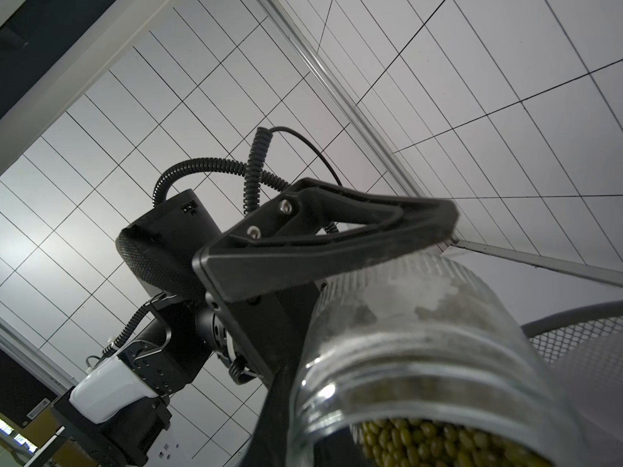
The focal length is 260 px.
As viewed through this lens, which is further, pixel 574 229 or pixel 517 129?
pixel 574 229

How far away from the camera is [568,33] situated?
276 millimetres

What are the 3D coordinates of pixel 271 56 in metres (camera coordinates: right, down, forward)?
(-0.106, -0.439, 0.690)

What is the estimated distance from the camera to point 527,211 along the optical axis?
0.490 m

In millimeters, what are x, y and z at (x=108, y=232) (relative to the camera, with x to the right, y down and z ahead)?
(-532, -3, 664)

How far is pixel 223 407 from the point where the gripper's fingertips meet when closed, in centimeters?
82.3

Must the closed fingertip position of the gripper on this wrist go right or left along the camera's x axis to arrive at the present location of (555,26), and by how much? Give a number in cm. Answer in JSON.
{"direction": "right", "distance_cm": 25.5}

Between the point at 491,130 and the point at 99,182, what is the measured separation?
859 mm

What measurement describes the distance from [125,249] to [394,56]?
0.519 m

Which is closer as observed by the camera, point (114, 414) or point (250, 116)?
point (114, 414)

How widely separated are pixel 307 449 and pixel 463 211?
0.704m

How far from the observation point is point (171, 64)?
2.146 ft

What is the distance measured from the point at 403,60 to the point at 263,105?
1.232 ft

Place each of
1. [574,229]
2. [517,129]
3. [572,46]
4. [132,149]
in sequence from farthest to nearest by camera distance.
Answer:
[132,149], [574,229], [517,129], [572,46]

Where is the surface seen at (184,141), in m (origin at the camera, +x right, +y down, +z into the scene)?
(-0.336, -0.227, 0.677)

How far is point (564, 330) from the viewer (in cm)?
15.6

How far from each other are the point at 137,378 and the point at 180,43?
73.6 cm

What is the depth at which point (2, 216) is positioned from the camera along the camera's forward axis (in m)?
0.619

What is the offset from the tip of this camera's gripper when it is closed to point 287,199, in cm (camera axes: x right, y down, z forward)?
(-0.9, -6.5, 2.5)

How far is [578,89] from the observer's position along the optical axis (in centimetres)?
30.2

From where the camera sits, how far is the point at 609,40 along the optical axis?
25.7cm

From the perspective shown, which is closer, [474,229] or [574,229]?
[574,229]

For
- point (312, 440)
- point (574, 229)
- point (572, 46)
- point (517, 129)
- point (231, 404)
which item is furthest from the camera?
point (231, 404)

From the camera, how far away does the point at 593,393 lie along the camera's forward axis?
0.517 ft

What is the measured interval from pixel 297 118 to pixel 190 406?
817 millimetres

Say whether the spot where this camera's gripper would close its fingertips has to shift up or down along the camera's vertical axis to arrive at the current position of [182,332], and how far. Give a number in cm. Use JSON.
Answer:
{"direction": "down", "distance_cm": 2.3}

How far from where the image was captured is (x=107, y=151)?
25.40 inches
